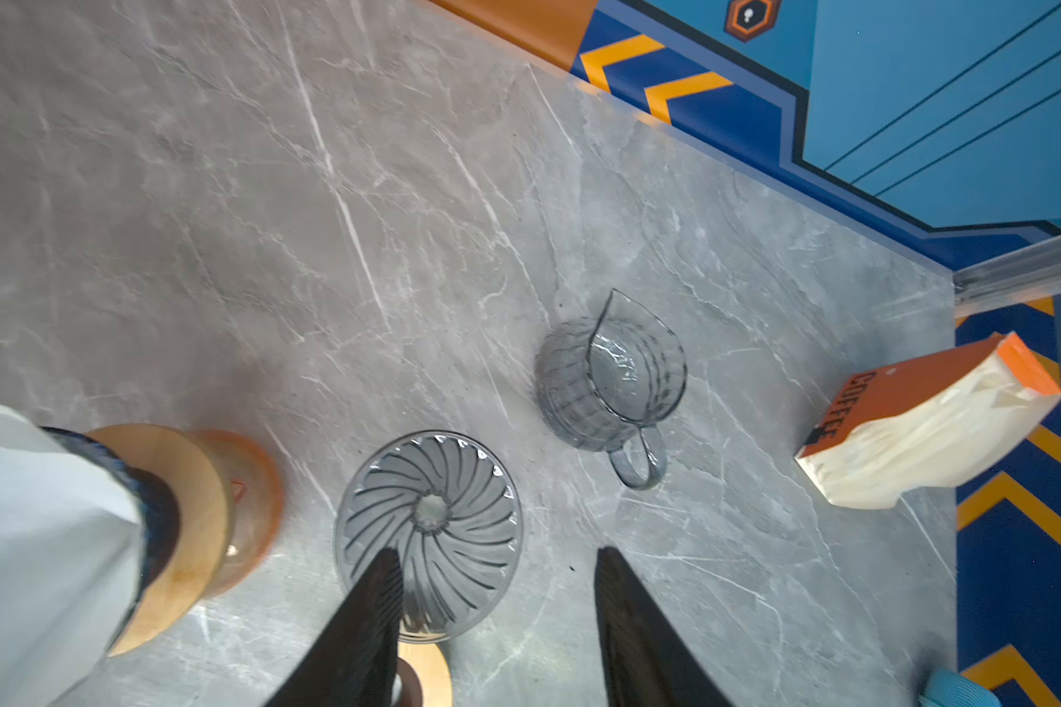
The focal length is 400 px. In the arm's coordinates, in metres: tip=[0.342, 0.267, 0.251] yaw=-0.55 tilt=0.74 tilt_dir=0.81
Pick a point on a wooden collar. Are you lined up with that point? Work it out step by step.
Wooden collar: pixel (188, 488)
Going straight down, the gripper lands at: (449, 491)
Gap right in the picture ≈ -0.135 m
Gap up in the picture ≈ 0.009 m
Picture right, in the arm's axes = (cos(yaw), sin(yaw)) = (cos(-0.55), sin(-0.55)) = (0.853, -0.523)
Picture up, in the arm's axes = (-sin(yaw), cos(yaw)) = (0.523, 0.853)
Move = gap right × picture right + gap up × picture up = -0.135 × (0.853, -0.523) + 0.009 × (0.523, 0.853) = (-0.110, 0.078) m
Target = tip + move = (0.342, 0.267) + (-0.110, 0.078) = (0.232, 0.345) m
Distance to move = √((-0.110)² + 0.078²) = 0.135 m
Lined up (within 0.02 m)? 0.135 ≥ 0.02, so no
